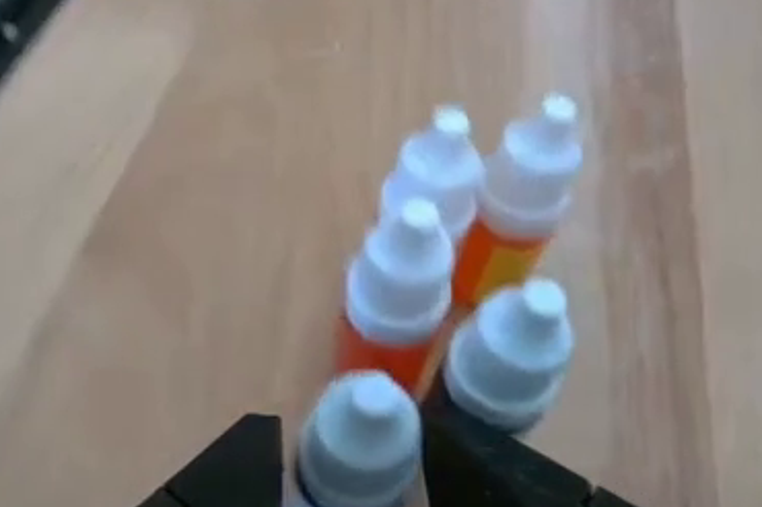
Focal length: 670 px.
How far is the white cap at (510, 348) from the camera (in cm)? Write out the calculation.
True size ≈ 1.6 cm
Edge pixels: (457, 331), (564, 367)
Size in the image = sqrt((564 - 457)^2 + (367 - 331)^2) = 113 px
Depth = focal length * true size / size in the image = 670 * 1.6 / 113 = 9.5 cm
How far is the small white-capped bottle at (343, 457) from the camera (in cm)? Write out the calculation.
True size ≈ 1.7 cm
Edge pixels: (301, 434), (406, 492)
Size in the image = sqrt((406 - 301)^2 + (492 - 434)^2) = 120 px
Depth = focal length * true size / size in the image = 670 * 1.7 / 120 = 9.5 cm
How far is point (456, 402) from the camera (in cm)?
10.8
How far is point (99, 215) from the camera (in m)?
0.159
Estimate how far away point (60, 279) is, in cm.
14.8
